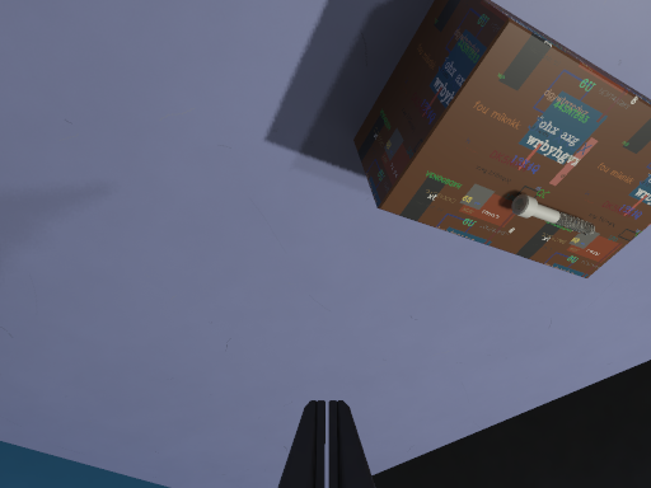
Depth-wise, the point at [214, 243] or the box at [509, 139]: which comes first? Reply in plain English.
That would be the box at [509, 139].

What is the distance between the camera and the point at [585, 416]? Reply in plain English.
Approximately 59 centimetres.

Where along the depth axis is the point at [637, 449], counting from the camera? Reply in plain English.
54 centimetres.

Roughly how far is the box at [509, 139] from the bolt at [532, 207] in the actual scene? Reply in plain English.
Estimated: 3 centimetres.

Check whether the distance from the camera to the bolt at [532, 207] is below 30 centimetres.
yes

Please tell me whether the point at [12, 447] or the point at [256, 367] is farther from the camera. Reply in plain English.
The more distant is the point at [12, 447].

